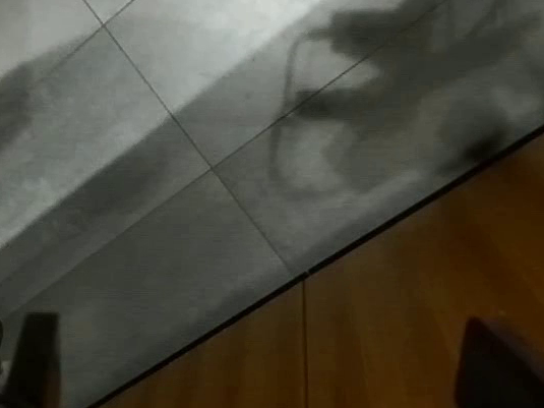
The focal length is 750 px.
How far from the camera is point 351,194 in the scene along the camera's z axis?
4.501 feet

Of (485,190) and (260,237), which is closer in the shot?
(485,190)

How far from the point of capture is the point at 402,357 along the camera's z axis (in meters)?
0.87

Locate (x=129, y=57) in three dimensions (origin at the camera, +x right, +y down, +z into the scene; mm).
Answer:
(-253, -261, 1327)

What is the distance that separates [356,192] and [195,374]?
0.43 meters

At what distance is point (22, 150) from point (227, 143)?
391mm

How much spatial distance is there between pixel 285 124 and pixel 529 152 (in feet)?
1.26

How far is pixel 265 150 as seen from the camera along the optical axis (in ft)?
4.47

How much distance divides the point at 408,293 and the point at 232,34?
560 mm

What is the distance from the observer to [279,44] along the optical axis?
131.4 cm

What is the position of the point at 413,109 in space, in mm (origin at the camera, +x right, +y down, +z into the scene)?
(228, -155, 1332)

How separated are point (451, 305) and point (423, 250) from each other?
206 millimetres

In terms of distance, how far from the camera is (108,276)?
1449 mm

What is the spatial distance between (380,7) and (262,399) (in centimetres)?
67.2

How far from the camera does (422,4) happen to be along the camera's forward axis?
4.237 ft

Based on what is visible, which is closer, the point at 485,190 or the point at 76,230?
the point at 485,190

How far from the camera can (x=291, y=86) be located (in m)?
1.33

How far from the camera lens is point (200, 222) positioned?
1.41 metres

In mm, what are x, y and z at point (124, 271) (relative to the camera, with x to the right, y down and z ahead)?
(-288, 131, 1442)

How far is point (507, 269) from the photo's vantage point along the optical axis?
90.2 centimetres

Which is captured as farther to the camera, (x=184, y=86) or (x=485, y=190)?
(x=184, y=86)
